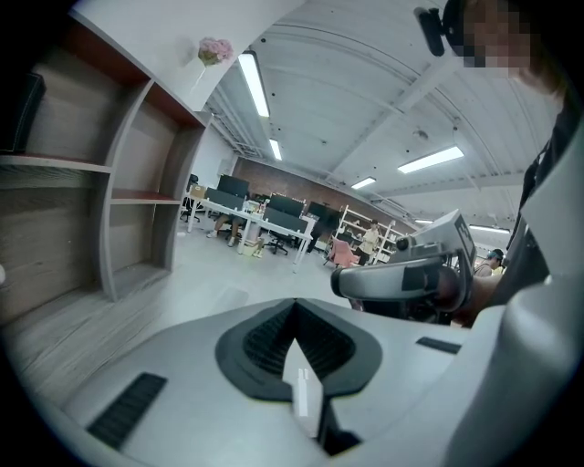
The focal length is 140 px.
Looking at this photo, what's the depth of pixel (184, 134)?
Looks like 32.9 centimeters.

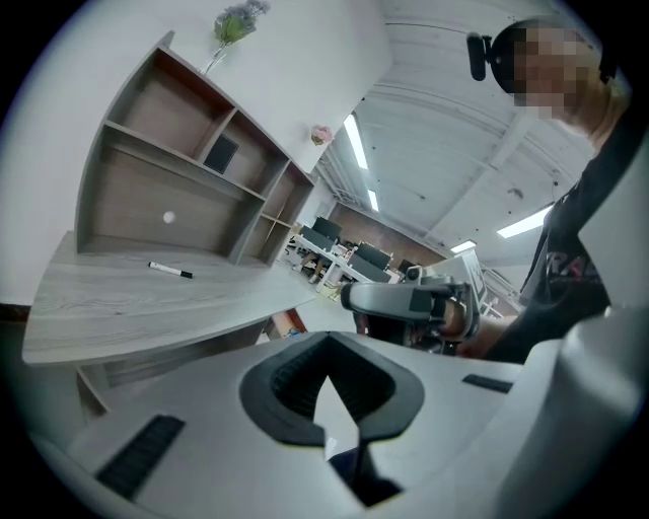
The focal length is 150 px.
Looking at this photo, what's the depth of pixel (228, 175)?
Looks like 48.4 centimeters.

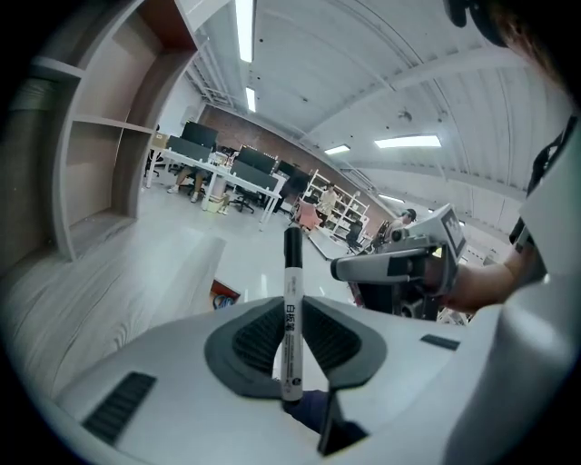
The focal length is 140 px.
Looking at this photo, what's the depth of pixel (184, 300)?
Looks like 20.4 centimeters.

